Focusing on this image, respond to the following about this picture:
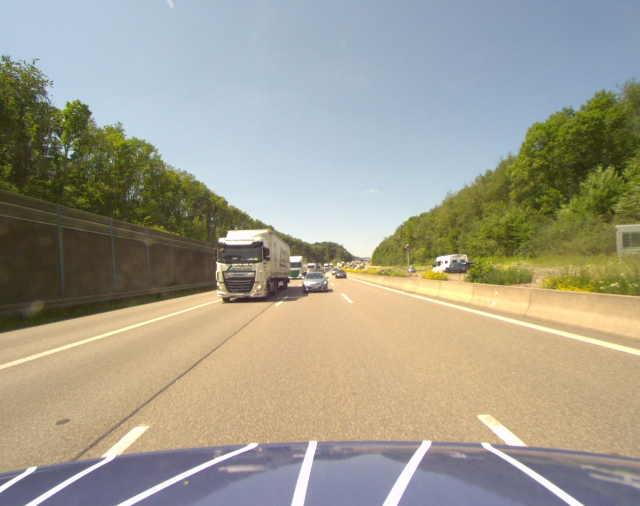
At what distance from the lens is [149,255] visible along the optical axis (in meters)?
23.4

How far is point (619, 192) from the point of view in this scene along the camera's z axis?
4093cm

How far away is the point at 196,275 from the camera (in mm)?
31988

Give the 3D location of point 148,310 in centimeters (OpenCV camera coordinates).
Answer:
(-817, 277, 1568)

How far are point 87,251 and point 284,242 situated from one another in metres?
13.7

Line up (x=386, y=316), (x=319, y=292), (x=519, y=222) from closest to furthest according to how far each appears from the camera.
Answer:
(x=386, y=316) → (x=319, y=292) → (x=519, y=222)

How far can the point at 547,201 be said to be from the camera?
5573 centimetres

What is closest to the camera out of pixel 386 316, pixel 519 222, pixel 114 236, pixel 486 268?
pixel 386 316

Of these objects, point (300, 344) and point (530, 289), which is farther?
point (530, 289)

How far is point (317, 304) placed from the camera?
16.2 m

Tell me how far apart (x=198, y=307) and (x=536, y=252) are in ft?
169

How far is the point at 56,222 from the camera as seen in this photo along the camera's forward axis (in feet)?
50.1

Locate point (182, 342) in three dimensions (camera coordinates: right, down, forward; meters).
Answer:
(-3.32, 2.18, 7.95)

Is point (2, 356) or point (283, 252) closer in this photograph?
point (2, 356)

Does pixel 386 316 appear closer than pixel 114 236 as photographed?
Yes

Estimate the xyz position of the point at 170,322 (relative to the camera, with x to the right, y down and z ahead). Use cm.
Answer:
(-523, 245, 1151)

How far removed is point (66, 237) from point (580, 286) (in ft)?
65.7

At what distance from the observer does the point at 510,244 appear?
57337mm

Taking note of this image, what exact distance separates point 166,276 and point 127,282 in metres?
5.22

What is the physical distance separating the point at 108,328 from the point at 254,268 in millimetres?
7565

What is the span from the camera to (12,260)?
12702 millimetres

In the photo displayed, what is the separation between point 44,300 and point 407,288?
19.4 metres

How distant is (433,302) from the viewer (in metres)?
15.1
